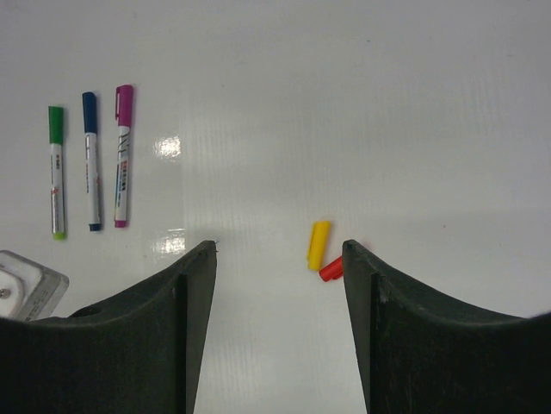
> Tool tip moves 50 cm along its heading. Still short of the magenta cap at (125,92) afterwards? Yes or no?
No.
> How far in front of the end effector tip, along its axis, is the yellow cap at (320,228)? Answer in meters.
0.082 m.
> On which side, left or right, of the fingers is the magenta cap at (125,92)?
Left.
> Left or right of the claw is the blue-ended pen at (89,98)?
Left.
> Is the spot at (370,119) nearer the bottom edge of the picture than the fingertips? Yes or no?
No.
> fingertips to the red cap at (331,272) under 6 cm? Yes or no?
No.
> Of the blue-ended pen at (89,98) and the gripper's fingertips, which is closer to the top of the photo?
The blue-ended pen at (89,98).
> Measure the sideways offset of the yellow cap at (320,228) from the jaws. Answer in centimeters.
Right: 3.4 cm.
